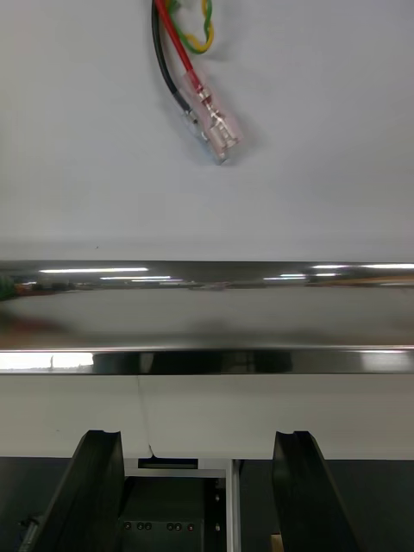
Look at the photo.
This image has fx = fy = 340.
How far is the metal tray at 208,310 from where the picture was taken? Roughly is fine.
11 cm
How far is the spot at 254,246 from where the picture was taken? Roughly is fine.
12 cm
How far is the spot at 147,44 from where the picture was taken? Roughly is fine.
9 cm
